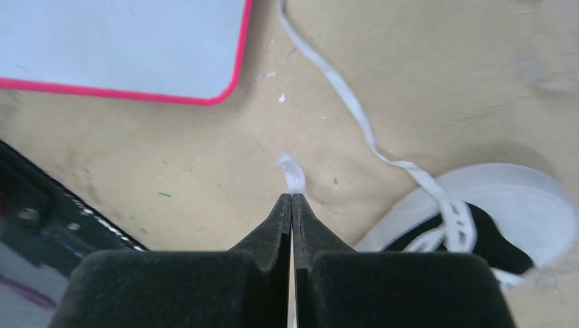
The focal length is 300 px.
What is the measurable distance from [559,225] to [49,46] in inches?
13.07

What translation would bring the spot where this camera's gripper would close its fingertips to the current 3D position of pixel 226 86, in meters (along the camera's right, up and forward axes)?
(-0.052, 0.079, 0.080)

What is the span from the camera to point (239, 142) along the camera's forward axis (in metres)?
0.273

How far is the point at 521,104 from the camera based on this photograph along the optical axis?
0.217 meters

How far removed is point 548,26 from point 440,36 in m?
0.069

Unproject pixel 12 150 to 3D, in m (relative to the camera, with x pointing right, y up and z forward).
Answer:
(-0.319, 0.021, 0.331)

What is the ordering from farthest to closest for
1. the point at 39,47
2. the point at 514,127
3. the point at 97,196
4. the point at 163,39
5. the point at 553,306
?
the point at 97,196, the point at 553,306, the point at 514,127, the point at 163,39, the point at 39,47

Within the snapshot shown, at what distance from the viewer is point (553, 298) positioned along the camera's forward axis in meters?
0.256

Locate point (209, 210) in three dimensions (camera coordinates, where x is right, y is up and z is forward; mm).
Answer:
(-88, -43, 303)

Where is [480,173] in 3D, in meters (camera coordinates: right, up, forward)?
(0.138, -0.004, 0.219)

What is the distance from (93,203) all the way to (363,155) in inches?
11.85

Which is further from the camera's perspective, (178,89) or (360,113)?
(360,113)

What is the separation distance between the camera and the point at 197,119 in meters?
0.274

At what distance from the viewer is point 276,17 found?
0.233 meters

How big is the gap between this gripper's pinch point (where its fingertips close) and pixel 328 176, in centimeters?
12.0

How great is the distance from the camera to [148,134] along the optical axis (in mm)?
289

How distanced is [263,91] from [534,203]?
21.6 cm

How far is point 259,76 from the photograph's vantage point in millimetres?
250

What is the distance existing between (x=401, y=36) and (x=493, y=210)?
141mm

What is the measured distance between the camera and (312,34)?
0.760 feet

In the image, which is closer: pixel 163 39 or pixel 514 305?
pixel 163 39

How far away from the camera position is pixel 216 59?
216 millimetres

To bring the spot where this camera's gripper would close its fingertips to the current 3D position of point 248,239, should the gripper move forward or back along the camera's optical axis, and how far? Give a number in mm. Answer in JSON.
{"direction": "back", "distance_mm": 60}

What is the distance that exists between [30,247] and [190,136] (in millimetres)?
275

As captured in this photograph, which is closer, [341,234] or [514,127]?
[514,127]

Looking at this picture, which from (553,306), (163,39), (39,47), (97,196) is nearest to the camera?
(39,47)

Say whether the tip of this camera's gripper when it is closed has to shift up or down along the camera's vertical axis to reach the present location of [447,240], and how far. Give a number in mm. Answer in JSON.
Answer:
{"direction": "down", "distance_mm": 36}
